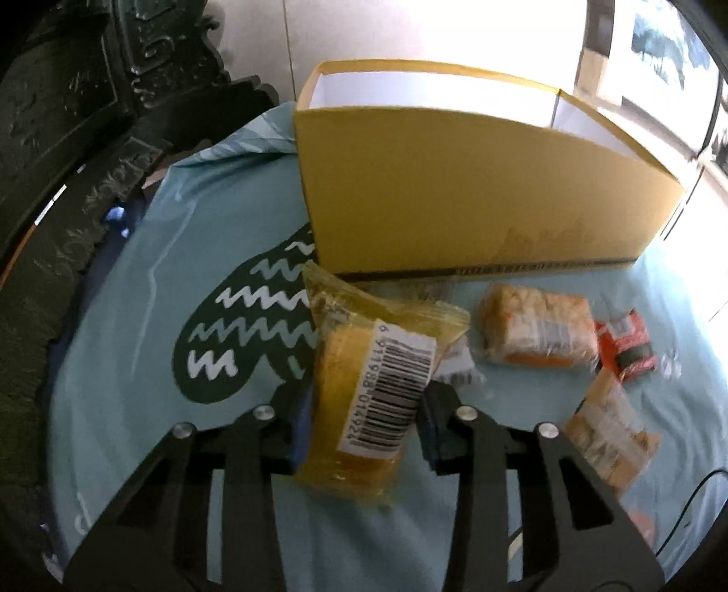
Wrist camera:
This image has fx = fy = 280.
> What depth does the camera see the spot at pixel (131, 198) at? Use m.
0.206 m
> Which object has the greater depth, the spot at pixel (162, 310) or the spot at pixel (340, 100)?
the spot at pixel (340, 100)
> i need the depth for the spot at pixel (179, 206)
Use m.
0.260 m
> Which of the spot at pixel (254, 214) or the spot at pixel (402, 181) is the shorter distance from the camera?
the spot at pixel (402, 181)
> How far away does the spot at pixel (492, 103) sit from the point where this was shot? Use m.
0.267 m
